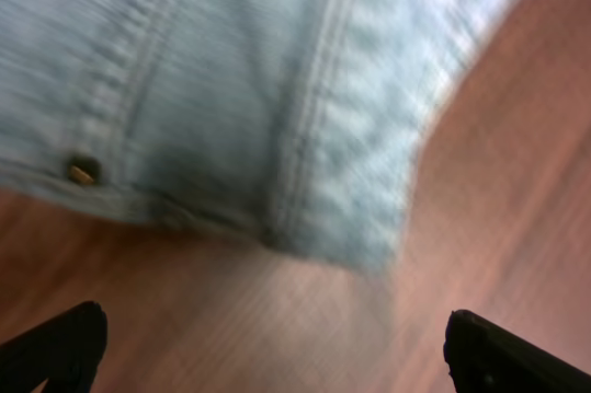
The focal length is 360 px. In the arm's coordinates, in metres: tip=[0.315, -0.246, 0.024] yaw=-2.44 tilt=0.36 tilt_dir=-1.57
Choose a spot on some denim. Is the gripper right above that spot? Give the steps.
Denim: at (249, 106)
Where the gripper would land: (252, 273)
Error right in the image: about -0.001 m
Error up in the image: about 0.059 m
Image right, in the arm's axes = (cos(yaw), sin(yaw)) = (cos(-2.44), sin(-2.44)) = (-0.764, -0.645)
Image up, in the arm's axes = (-sin(yaw), cos(yaw)) = (0.645, -0.764)
Move = error right * image right + error up * image up = -0.001 * (-0.764, -0.645) + 0.059 * (0.645, -0.764) = (0.039, -0.044) m
New position = tip + move = (0.315, -0.246) + (0.039, -0.044) = (0.354, -0.290) m
Length of the move = sqrt(0.039^2 + (-0.044)^2) = 0.059 m
Lined up (within 0.02 m)? 0.059 >= 0.02, so no
